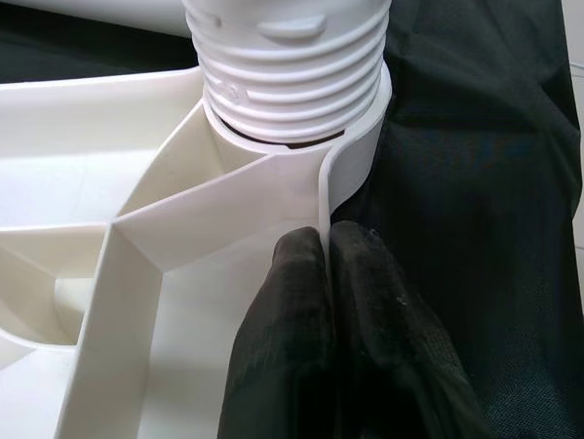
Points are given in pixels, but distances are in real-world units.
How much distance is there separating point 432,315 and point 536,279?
8.2cm

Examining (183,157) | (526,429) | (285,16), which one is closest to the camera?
(285,16)

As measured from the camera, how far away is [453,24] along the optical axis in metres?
0.187

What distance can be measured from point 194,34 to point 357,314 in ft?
0.235

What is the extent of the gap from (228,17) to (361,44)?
0.097ft

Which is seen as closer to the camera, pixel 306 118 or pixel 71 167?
pixel 306 118

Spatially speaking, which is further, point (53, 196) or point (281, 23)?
point (53, 196)

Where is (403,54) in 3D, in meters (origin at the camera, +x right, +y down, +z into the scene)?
(0.050, -0.074, 0.175)

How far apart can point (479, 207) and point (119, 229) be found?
4.67 inches

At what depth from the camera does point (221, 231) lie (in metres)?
0.132

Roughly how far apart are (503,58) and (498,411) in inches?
5.65

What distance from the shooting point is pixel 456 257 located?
0.128 m

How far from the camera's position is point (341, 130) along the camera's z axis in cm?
10.7

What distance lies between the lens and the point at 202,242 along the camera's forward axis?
133 mm

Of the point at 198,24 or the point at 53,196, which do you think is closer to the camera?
the point at 198,24

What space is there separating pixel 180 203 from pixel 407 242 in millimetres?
75

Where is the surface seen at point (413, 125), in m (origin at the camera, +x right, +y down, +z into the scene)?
(0.049, -0.038, 0.158)

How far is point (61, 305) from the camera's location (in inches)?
5.56

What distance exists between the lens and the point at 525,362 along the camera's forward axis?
0.363ft

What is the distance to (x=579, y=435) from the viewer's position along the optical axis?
100 mm

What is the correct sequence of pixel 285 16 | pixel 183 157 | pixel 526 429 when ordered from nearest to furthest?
1. pixel 285 16
2. pixel 526 429
3. pixel 183 157

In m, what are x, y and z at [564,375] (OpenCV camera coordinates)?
(0.075, 0.043, 0.108)

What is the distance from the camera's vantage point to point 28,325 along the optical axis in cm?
12.7
